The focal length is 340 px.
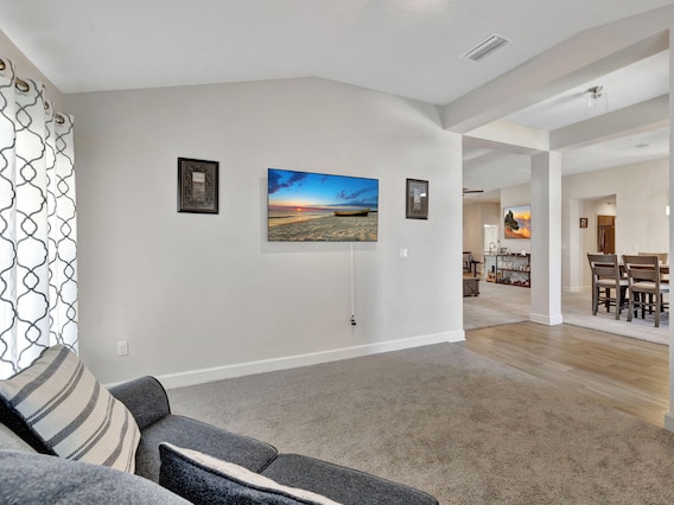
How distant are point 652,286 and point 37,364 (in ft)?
21.6

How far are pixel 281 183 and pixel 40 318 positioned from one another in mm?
1942

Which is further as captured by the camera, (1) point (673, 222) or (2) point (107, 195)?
(2) point (107, 195)

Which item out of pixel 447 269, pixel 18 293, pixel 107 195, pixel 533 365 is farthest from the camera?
pixel 447 269

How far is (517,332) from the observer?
14.7ft

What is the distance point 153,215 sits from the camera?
112 inches

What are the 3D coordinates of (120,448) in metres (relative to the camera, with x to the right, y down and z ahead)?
(-0.64, 0.58, 1.05)

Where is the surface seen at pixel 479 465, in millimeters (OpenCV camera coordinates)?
(751, 1114, 1770)

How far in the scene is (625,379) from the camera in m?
2.87

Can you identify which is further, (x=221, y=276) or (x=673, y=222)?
(x=221, y=276)

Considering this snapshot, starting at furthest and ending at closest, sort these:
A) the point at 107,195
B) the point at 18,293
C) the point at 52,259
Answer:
the point at 107,195 > the point at 52,259 > the point at 18,293

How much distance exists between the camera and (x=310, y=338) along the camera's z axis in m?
3.40

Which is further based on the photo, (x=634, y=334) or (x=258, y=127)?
(x=634, y=334)

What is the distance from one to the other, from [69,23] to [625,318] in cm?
704

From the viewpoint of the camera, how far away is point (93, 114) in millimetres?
2699

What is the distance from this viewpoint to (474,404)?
2.42 metres

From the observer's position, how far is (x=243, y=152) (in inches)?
122

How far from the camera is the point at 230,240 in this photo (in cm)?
308

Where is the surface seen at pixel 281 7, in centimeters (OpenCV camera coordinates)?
(-34, -153, 216)

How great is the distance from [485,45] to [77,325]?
12.4 feet

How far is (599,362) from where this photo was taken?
130 inches

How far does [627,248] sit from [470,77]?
636 centimetres

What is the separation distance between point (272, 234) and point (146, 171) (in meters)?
1.11
